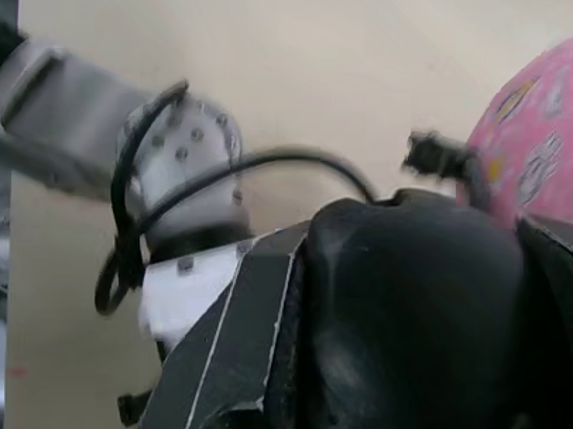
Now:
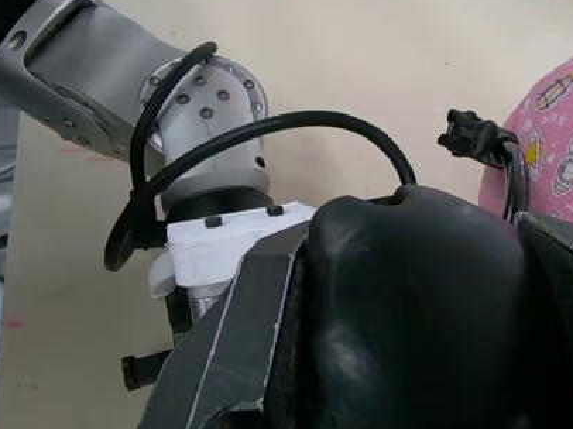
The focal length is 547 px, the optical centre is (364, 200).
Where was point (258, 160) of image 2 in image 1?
[236, 195]
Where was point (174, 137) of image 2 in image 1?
[151, 180]
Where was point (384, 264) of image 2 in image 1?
on the gripper
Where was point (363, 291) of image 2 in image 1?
on the gripper
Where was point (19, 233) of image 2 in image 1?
[17, 286]
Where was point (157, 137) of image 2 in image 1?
[135, 181]
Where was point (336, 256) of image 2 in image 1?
on the gripper
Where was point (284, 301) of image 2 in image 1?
on the gripper
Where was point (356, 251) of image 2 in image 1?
on the gripper
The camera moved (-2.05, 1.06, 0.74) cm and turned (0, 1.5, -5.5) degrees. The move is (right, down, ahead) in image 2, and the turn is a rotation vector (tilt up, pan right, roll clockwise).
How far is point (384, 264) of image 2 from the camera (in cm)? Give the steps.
In image 1: it moves with the camera, so can't triangulate
Estimated depth ≈ 7.5 cm
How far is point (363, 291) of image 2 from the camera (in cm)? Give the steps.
In image 1: it moves with the camera, so can't triangulate
Estimated depth ≈ 7.4 cm
